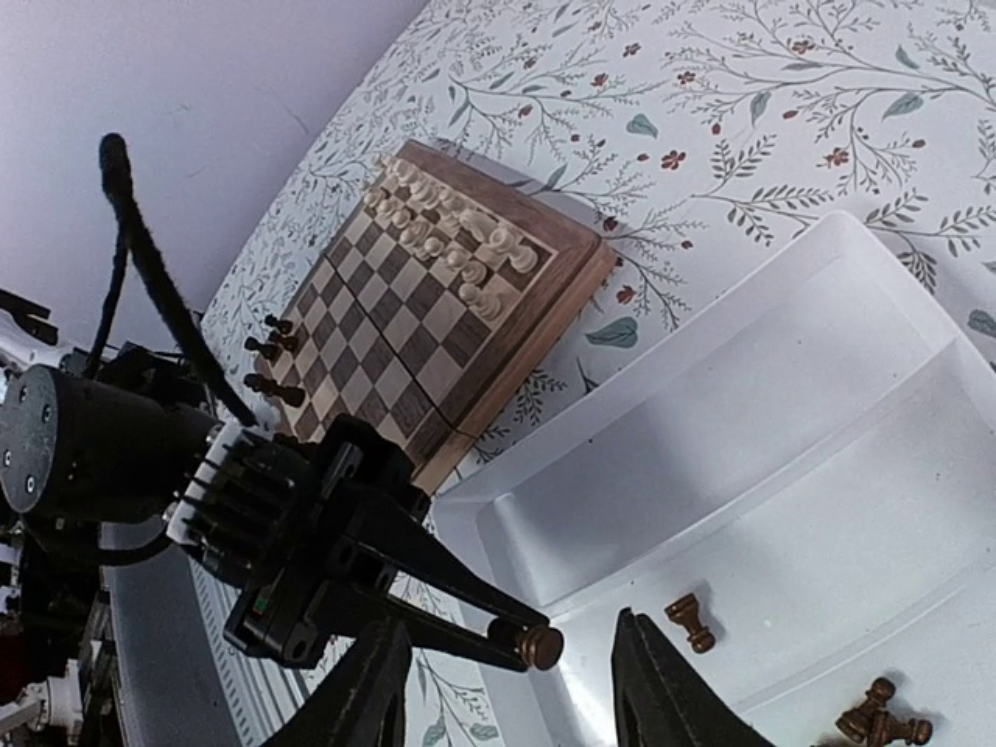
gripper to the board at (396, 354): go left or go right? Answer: left
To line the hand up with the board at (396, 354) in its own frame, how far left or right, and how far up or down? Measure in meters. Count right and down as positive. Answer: (-0.074, 0.060)
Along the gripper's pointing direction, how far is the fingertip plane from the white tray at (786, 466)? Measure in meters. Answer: 0.103
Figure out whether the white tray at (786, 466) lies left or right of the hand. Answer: right
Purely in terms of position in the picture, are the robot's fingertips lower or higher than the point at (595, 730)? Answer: Higher.
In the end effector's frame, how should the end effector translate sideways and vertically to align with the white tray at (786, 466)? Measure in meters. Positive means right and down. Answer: (0.122, 0.037)
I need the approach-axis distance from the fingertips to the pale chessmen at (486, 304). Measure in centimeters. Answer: 24.3
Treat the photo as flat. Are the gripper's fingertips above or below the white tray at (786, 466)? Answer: Below.
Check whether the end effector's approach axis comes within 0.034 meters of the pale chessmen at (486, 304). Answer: Yes.
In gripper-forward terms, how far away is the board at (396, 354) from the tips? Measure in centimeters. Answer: 27.8
